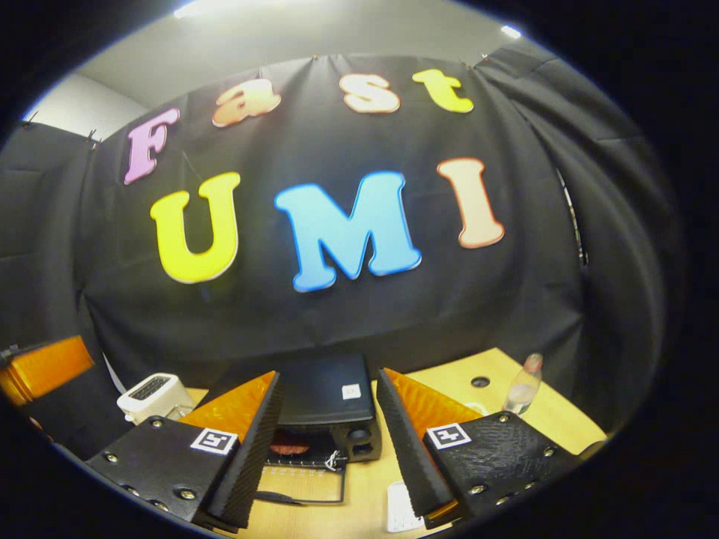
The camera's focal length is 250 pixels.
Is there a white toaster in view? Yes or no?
yes
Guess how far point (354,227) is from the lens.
60.9 cm
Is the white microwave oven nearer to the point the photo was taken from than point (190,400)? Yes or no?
no white microwave oven visible
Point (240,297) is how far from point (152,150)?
68.2 cm
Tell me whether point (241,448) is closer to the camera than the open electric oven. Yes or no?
yes
